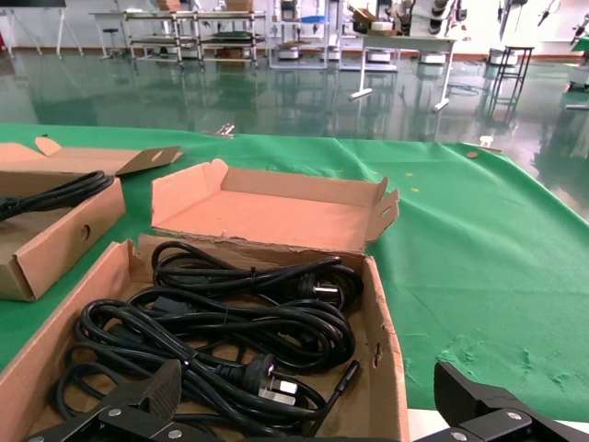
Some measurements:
(1) Checking: how far is the low box at <55, 240> from my camera right now?
Solution: Close to 35.7 cm.
(2) Give me the range from the camera to point <132, 224>.
Solution: Approximately 46.1 cm.
(3) the depth at point <243, 423>?
Solution: Estimated at 23.2 cm.
(4) What's the distance to point <292, 365> from the camera position?
Solution: Looks like 27.4 cm.
(5) Who's closer to the camera, point <61, 104> or point <505, 284>?
Solution: The closer one is point <505, 284>.
